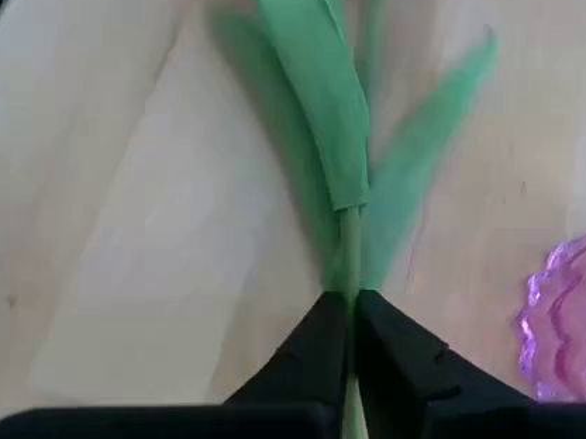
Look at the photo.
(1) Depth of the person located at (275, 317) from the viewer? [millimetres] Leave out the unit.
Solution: Person not found.
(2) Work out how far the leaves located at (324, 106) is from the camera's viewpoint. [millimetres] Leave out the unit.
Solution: 120
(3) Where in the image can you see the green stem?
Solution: (348, 268)
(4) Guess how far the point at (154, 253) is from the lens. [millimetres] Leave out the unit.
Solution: 116
